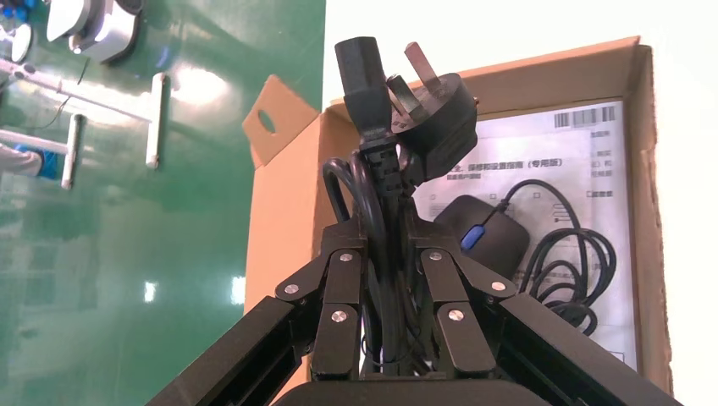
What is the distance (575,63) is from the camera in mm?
188

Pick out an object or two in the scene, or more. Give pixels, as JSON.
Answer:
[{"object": "power cord", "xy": [383, 245]}, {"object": "pronged plug", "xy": [440, 117]}]

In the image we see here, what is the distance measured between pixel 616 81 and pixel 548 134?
0.148 ft

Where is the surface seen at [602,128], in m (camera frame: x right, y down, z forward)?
(0.143, -0.047, 0.216)

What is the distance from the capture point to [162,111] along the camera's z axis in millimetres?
1824

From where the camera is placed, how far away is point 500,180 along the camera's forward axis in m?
0.243

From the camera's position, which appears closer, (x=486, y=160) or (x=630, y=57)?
(x=630, y=57)

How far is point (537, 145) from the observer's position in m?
0.234

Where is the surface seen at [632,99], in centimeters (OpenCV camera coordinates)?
(15.2, -6.1, 20.4)

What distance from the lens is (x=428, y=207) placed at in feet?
0.877

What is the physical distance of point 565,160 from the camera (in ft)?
0.737

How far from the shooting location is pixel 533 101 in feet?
0.757

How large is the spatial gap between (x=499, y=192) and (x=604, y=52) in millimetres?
96

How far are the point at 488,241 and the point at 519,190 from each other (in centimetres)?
3.9

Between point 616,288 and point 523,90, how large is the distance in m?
0.125

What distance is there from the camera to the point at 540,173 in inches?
9.09
